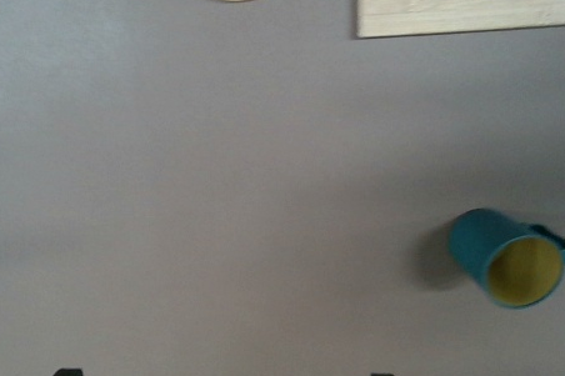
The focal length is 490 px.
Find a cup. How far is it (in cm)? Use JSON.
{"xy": [516, 260], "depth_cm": 53.6}
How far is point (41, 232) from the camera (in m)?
0.55
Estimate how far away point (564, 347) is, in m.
0.62
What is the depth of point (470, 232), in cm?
52.8
